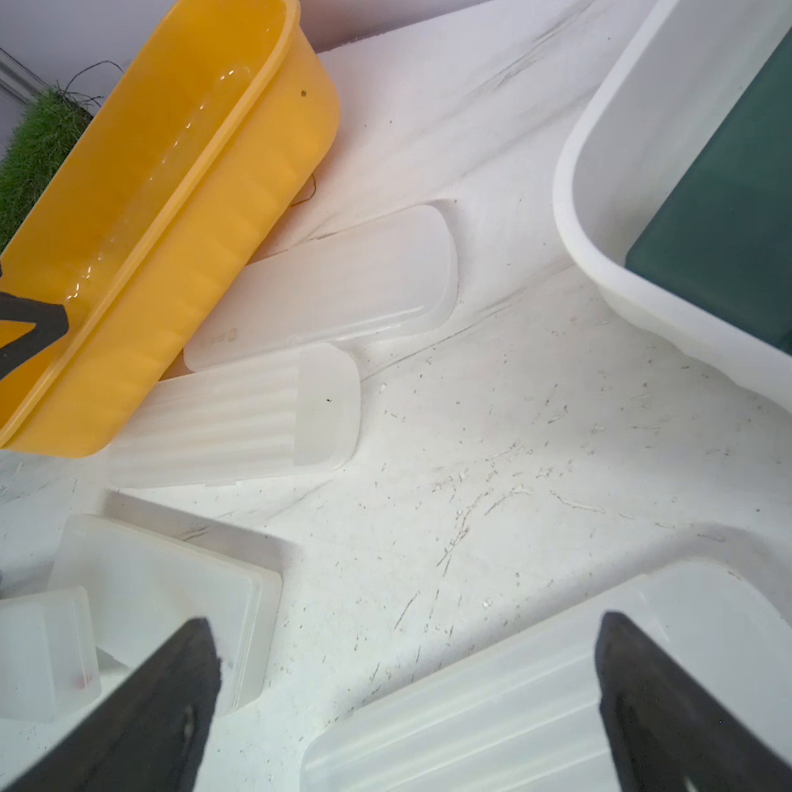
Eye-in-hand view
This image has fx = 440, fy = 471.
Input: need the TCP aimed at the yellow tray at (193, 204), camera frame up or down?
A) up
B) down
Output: A
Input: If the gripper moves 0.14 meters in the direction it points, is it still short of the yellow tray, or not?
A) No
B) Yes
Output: B
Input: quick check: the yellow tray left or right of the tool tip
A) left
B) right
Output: A
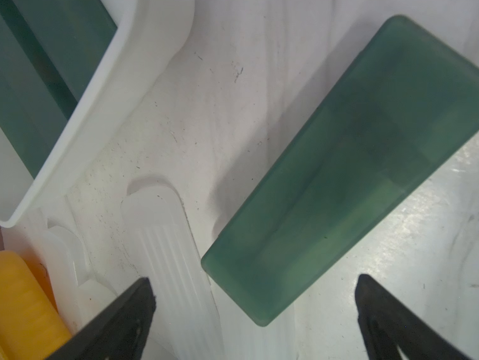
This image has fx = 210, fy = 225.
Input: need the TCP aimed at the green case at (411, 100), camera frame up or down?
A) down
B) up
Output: B
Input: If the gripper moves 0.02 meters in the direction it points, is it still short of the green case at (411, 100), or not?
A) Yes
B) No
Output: A
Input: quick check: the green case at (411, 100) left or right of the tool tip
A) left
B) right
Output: B
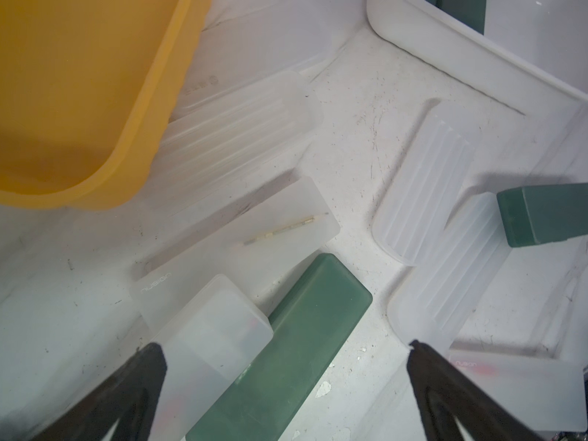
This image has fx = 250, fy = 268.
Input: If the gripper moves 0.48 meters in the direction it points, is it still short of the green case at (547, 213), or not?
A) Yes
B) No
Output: B
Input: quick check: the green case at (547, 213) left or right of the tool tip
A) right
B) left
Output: A
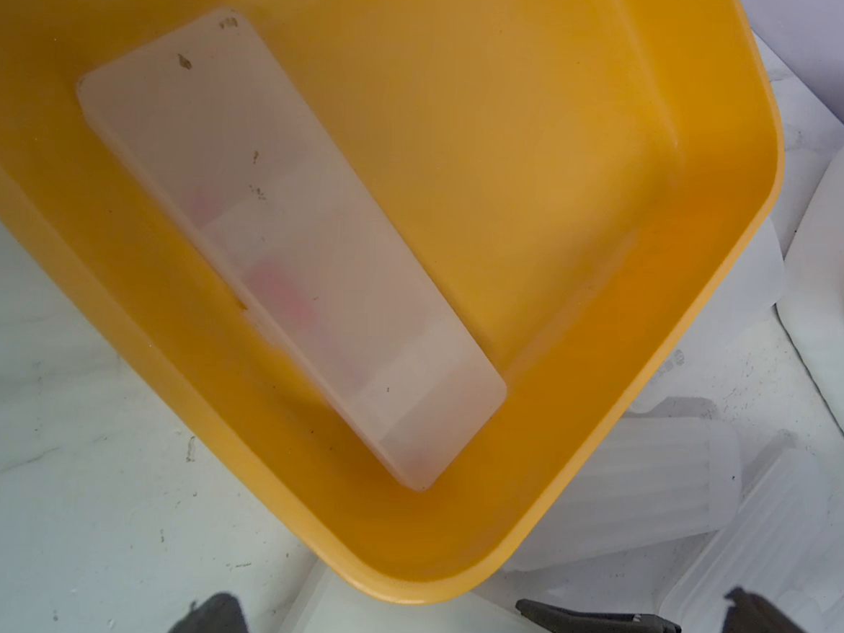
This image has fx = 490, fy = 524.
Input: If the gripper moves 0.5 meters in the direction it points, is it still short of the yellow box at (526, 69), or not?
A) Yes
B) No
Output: B
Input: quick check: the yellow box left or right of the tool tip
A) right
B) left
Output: A
